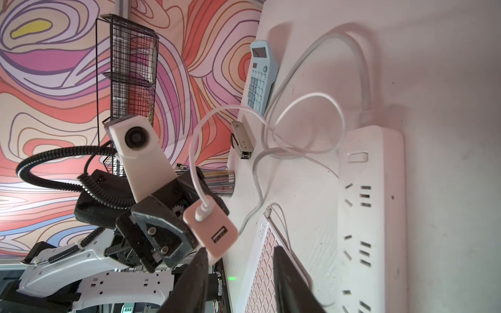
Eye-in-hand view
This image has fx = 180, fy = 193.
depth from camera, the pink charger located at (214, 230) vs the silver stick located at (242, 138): closer
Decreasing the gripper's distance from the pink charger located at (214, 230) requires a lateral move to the left.
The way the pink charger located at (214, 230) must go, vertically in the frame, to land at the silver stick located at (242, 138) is up.
